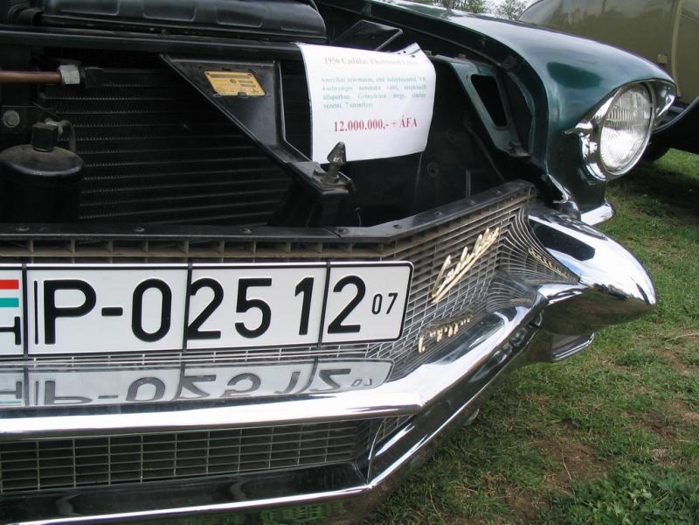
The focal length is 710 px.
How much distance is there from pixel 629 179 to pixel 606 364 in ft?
10.4

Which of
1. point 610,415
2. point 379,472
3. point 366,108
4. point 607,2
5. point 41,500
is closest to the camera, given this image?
point 41,500

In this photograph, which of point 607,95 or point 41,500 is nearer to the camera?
point 41,500

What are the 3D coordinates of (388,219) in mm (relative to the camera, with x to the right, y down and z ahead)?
(106, -118, 1947)

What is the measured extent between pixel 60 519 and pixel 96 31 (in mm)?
799

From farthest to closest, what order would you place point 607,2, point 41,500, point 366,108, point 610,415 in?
point 607,2 > point 610,415 > point 366,108 > point 41,500

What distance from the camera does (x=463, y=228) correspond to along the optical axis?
4.82 feet

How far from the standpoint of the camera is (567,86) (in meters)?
1.74

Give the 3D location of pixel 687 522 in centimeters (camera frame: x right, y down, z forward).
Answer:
(81, 62, 171)

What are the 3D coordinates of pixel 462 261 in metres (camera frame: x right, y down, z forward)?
(0.24, 0.00, 1.50)

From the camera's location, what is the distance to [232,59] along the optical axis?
1.42 m

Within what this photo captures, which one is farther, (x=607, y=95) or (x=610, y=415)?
(x=610, y=415)

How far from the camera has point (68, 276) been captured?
102 centimetres

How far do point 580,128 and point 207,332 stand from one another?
1.09 metres

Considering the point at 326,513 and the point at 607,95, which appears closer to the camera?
the point at 326,513

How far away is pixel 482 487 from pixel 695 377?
1053 mm

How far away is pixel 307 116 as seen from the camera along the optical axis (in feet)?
5.77

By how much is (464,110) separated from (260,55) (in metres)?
0.60

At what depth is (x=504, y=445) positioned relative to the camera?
1.96 metres

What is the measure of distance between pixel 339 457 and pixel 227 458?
202 mm

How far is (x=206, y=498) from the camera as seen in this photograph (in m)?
1.12

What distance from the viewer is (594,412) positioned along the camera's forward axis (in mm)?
2162

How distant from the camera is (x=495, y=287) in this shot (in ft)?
5.48
